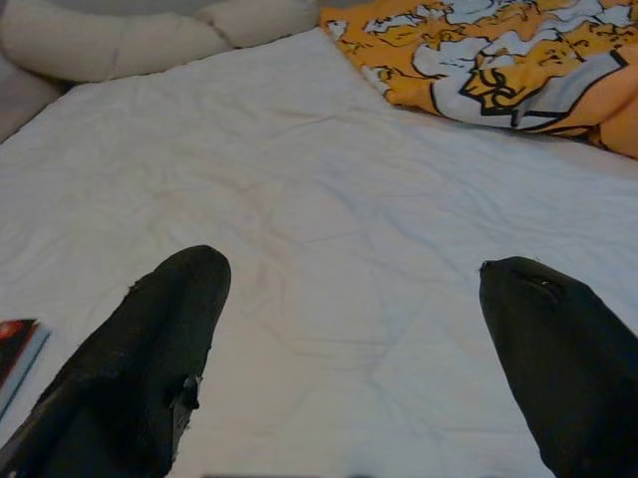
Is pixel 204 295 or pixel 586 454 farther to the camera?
pixel 204 295

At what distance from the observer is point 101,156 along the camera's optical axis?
651 mm

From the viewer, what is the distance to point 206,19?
100.3cm

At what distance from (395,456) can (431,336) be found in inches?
3.46

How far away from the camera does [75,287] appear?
1.333 ft

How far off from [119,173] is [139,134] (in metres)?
0.132

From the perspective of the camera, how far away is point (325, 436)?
254 millimetres

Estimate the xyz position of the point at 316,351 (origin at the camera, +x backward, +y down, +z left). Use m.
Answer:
(-0.302, 0.081, 0.005)

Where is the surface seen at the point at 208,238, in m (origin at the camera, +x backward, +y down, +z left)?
(-0.429, -0.003, 0.121)

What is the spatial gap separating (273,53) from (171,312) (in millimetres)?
939

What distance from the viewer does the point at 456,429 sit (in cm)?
24.4

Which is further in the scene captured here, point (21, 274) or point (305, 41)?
point (305, 41)

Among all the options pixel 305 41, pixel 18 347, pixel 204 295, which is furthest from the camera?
pixel 305 41

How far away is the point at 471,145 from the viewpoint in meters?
0.471

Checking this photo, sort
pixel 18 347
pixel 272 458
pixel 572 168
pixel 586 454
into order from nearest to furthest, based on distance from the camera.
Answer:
pixel 586 454 < pixel 272 458 < pixel 18 347 < pixel 572 168

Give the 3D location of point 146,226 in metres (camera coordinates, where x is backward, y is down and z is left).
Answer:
(-0.470, -0.017, 0.206)

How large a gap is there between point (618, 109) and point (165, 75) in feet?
2.916

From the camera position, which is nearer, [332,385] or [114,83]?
[332,385]

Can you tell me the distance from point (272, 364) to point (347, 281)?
95 mm

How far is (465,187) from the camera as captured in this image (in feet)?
1.363

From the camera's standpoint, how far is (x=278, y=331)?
32.1 cm

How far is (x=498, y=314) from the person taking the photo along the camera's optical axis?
9.4cm

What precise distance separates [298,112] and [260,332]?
41.7cm
